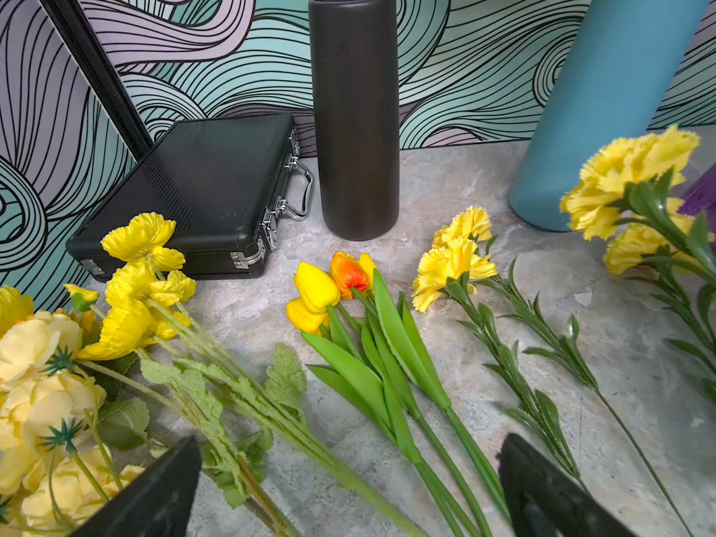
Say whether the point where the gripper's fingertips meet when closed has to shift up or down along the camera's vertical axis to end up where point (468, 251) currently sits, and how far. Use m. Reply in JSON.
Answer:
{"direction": "up", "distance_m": 0.067}

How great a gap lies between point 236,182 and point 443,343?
29.6 centimetres

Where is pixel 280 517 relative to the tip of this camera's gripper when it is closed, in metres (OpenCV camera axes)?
(-0.048, 0.101, 0.100)

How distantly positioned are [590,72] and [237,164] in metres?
0.386

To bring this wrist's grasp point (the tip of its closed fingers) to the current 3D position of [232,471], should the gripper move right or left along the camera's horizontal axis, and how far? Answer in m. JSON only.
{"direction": "left", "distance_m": 0.084}

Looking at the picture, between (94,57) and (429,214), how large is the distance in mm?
529

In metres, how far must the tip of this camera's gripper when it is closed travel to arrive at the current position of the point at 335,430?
0.162

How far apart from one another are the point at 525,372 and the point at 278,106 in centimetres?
50.5

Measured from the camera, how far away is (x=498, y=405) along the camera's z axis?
0.811 ft

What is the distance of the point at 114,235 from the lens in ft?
0.878

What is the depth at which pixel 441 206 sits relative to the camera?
0.420 meters

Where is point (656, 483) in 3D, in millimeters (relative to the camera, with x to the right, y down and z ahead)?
(202, 137, 208)

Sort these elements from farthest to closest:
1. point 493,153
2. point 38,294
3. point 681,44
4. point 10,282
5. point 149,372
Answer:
point 493,153 → point 38,294 → point 10,282 → point 681,44 → point 149,372

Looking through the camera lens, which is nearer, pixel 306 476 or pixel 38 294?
pixel 306 476

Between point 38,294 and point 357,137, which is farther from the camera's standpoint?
point 38,294

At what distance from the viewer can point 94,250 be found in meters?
0.314

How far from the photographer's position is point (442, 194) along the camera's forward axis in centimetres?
43.7

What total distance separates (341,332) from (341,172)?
0.163m

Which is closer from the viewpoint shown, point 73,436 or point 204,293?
point 73,436

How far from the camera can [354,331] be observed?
29.5 cm

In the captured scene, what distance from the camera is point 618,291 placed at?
1.030ft

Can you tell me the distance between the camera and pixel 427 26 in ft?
1.476

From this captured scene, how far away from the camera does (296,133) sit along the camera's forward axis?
540 millimetres

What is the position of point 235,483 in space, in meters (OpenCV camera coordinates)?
(-0.086, 0.140, 0.204)

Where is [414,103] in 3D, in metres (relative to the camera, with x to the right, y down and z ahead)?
(0.095, -0.260, 0.517)

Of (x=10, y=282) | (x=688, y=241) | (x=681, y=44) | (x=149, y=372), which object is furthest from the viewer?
(x=10, y=282)

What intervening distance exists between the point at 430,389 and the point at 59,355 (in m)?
0.271
